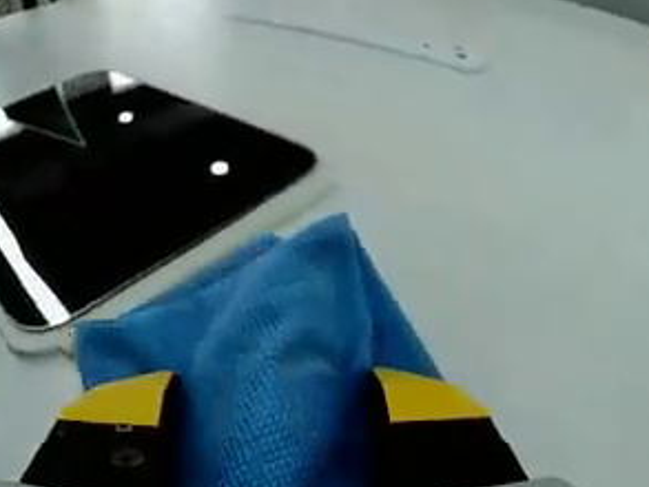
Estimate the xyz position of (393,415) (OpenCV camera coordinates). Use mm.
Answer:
(15, 36, 94)

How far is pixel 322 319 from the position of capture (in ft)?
0.39

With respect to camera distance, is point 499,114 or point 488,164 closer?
point 488,164

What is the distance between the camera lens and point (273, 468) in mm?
86

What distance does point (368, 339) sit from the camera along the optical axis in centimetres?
12.5

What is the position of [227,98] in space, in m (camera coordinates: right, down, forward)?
(-0.064, -0.096, 0.294)

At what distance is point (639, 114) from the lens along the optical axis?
311 millimetres

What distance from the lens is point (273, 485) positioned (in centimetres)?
8.4

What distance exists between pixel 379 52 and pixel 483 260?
10.56 inches

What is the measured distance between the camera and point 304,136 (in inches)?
10.04

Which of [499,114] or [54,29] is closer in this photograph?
[499,114]

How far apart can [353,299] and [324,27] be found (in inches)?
15.44

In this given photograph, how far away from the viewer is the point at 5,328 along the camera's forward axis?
13.4 centimetres

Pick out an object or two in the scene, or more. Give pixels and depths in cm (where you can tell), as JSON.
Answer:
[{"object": "dark rectangular mirror", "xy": [116, 187]}, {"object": "folded blue cleaning cloth", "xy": [266, 392], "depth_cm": 9.8}]

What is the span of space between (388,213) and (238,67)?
0.690 ft

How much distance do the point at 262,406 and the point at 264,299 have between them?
3.2 cm

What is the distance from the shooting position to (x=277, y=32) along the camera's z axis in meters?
0.44

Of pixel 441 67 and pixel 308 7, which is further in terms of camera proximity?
pixel 308 7
